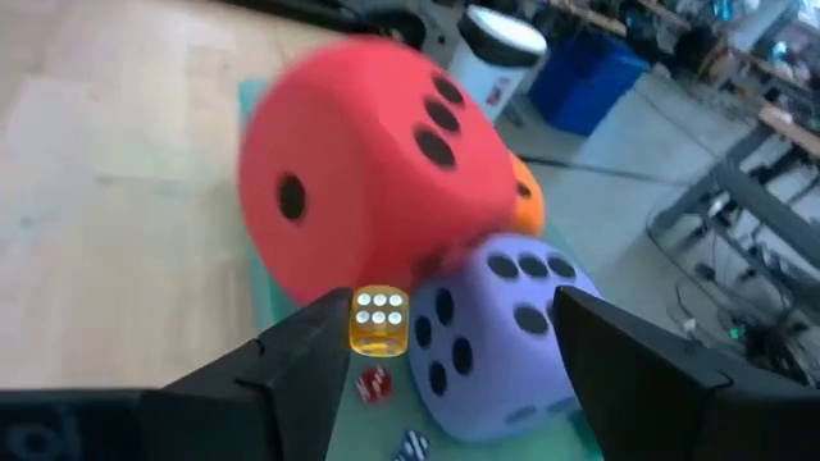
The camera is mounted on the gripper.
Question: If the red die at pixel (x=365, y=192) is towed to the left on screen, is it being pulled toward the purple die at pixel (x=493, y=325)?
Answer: no

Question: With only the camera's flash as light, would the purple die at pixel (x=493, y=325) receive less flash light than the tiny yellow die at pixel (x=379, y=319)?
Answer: yes

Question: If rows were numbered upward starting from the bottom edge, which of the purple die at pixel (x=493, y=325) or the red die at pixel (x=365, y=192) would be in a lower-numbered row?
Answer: the purple die

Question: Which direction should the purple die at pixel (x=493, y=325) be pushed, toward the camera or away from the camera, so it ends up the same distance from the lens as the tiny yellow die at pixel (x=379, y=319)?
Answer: toward the camera

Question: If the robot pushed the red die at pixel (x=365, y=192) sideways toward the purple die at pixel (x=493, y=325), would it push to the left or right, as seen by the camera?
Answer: right

